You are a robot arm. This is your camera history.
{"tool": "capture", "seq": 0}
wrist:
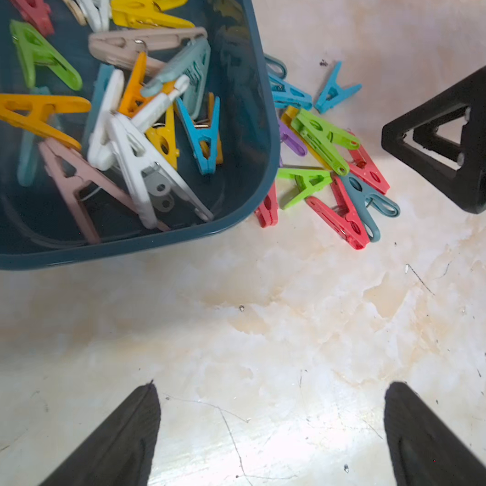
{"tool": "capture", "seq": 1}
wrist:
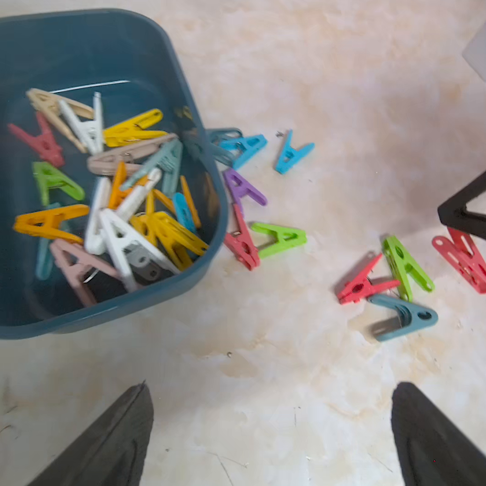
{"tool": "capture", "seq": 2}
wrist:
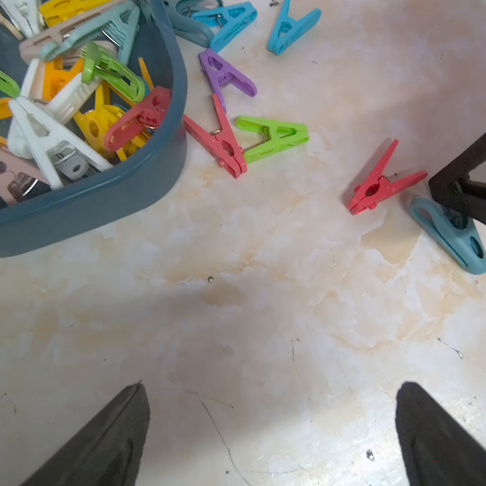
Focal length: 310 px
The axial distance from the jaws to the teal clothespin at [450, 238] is 10.5 cm.
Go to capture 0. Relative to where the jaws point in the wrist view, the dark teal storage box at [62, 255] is 2.4 cm up.
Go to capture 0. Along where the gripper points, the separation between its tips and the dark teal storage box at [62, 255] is 4.5 cm.
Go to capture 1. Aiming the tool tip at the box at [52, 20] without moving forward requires 17.8 cm to the left and 12.0 cm up.
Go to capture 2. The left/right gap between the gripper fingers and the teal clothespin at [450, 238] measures 11.4 cm to the right.
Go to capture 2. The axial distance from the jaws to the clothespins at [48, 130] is 10.2 cm.
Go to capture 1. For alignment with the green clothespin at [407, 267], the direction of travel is right.
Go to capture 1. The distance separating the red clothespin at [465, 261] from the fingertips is 25.4 cm.
